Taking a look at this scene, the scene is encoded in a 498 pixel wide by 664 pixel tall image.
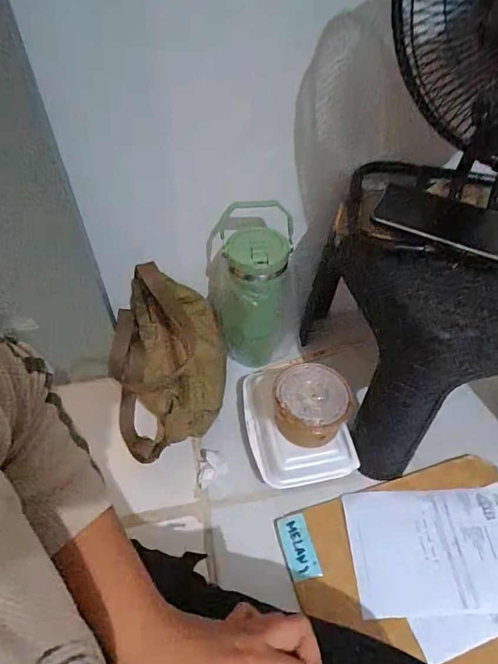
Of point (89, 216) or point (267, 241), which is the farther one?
point (89, 216)

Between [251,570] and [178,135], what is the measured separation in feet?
1.773

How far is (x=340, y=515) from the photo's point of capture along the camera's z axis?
1.872 feet

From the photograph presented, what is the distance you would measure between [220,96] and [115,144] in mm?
202

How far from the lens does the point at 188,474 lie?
2.018 ft

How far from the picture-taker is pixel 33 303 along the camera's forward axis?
0.616 m

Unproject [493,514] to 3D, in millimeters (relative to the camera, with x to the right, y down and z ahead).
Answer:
(328, 245, 574)

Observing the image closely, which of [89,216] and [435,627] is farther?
[89,216]

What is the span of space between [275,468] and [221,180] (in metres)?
0.423

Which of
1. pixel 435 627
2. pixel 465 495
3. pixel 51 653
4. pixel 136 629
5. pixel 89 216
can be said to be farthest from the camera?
pixel 89 216

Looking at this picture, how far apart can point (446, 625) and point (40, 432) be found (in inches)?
19.75

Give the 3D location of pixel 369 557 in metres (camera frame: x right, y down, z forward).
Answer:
(0.153, 0.285, 0.542)

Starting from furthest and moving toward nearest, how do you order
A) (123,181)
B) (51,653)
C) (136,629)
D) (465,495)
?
(123,181) > (465,495) > (136,629) > (51,653)

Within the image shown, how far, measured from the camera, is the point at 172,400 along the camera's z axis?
1.823ft

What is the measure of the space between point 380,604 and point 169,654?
1.131ft

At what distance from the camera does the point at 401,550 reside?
547 millimetres

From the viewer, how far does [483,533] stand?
0.560 metres

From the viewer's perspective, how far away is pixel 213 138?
1.678 feet

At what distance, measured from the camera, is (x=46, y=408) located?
31.8 centimetres

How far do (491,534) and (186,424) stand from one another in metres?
0.423

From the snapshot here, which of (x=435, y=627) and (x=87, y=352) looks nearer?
(x=435, y=627)

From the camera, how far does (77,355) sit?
2.303 ft

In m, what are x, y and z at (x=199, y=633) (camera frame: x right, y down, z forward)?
(-0.032, 0.197, 0.281)
